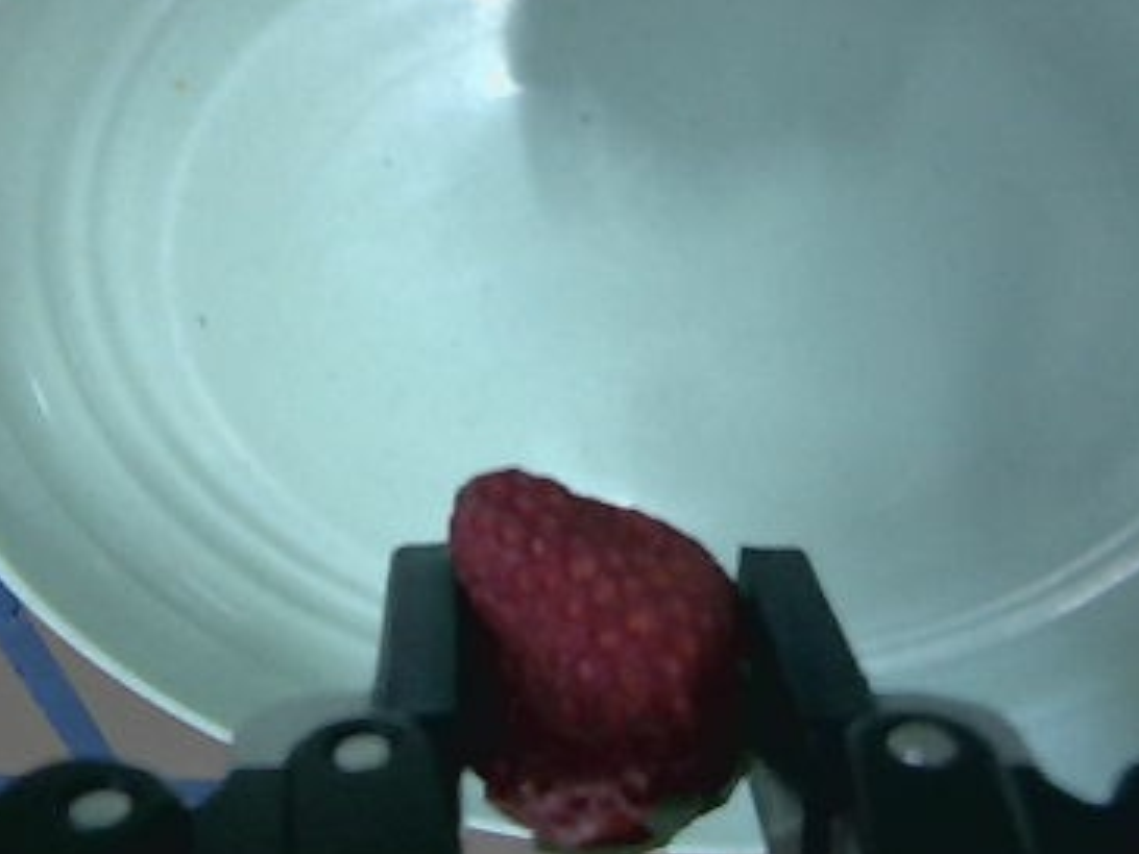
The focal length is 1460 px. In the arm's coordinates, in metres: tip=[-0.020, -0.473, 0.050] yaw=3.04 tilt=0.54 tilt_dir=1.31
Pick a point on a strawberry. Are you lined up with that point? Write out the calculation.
Strawberry: at (605, 696)
Where the gripper would land: (623, 327)
Error right in the image: about 0.001 m
Error up in the image: about 0.021 m (measured parallel to the ground, though from here the point appears below the landing spot)
Image right, in the arm's axes = (cos(yaw), sin(yaw)) = (cos(3.04), sin(3.04)) = (-0.995, 0.101)
Image up, in the arm's axes = (-sin(yaw), cos(yaw)) = (-0.101, -0.995)
Move = error right * image right + error up * image up = 0.001 * (-0.995, 0.101) + 0.021 * (-0.101, -0.995) = (-0.003, -0.021) m
New position = tip + move = (-0.020, -0.473) + (-0.003, -0.021) = (-0.023, -0.494) m
Distance to move = sqrt((-0.003)^2 + (-0.021)^2) = 0.021 m
Lined up (within 0.02 m)? 0.021 >= 0.02, so no
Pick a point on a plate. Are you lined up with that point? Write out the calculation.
Plate: at (874, 123)
Where the gripper would land: (623, 327)
Error right in the image: about 0.028 m
Error up in the image: about 0.035 m
Image right, in the arm's axes = (cos(yaw), sin(yaw)) = (cos(3.04), sin(3.04)) = (-0.995, 0.101)
Image up, in the arm's axes = (-sin(yaw), cos(yaw)) = (-0.101, -0.995)
Move = error right * image right + error up * image up = 0.028 * (-0.995, 0.101) + 0.035 * (-0.101, -0.995) = (-0.031, -0.032) m
New position = tip + move = (-0.020, -0.473) + (-0.031, -0.032) = (-0.051, -0.505) m
Distance to move = sqrt((-0.031)^2 + (-0.032)^2) = 0.045 m
Lined up (within 0.02 m)? 0.045 >= 0.02, so no
